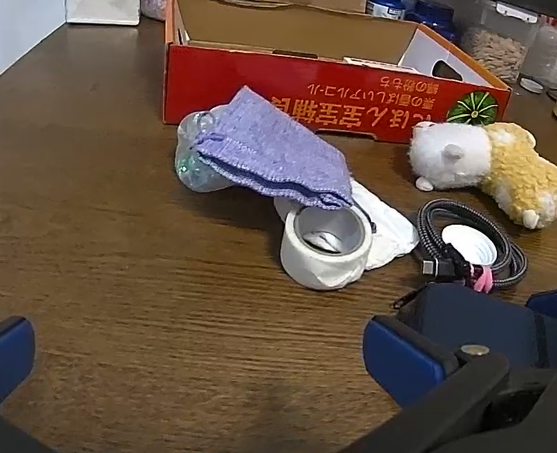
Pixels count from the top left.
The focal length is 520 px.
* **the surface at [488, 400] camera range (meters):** 0.086
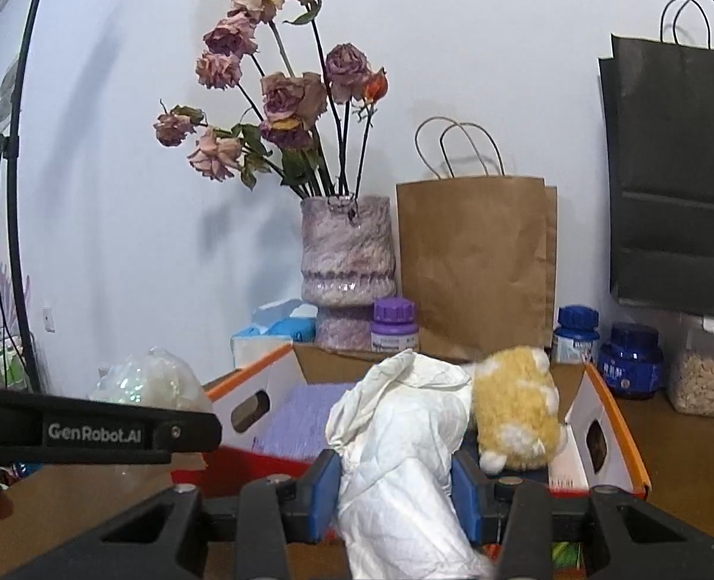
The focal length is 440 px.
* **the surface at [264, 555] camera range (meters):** 0.061
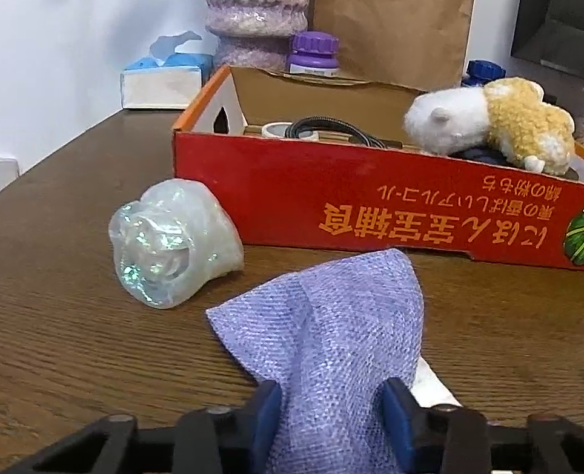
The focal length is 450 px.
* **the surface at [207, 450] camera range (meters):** 0.078
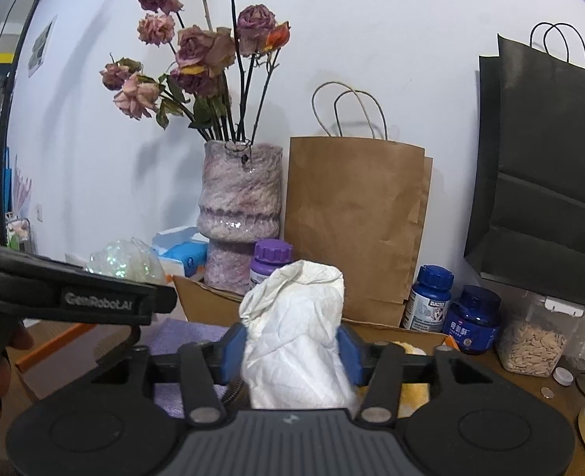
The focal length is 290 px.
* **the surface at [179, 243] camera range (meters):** 0.491
